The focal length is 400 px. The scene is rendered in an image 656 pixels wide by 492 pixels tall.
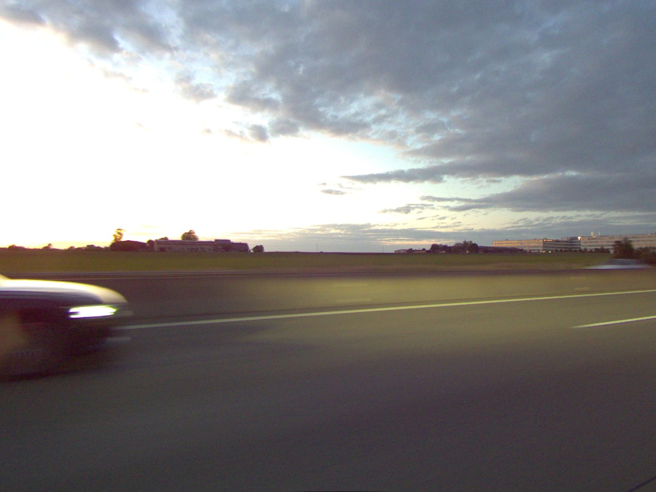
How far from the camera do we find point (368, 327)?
305 inches

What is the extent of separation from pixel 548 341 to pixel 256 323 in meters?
5.36

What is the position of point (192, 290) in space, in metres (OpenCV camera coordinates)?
(-2.96, 0.94, 8.98)

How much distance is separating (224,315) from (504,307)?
7.25 metres

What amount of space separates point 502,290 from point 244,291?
8849 mm

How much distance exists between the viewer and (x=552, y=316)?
9.38 metres

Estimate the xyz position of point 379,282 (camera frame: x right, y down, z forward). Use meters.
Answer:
(1.43, 0.98, 11.32)

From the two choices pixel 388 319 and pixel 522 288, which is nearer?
pixel 388 319

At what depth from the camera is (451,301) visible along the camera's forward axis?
473 inches

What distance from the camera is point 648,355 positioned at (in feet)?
19.6

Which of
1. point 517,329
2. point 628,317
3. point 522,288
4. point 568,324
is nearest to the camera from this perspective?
point 517,329

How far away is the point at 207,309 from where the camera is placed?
8.97 m

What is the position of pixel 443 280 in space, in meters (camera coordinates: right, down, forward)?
(3.61, 1.04, 12.46)

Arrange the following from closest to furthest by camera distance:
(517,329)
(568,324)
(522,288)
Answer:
1. (517,329)
2. (568,324)
3. (522,288)

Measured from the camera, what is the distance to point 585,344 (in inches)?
256

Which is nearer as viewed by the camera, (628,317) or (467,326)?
(467,326)

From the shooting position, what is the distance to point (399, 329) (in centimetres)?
760

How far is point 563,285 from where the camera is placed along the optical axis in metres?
15.2

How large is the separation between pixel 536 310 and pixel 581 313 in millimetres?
1061

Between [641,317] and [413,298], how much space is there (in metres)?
5.53

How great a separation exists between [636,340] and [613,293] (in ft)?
32.0

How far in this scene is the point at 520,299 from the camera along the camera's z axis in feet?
41.7

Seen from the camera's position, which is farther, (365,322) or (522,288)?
(522,288)
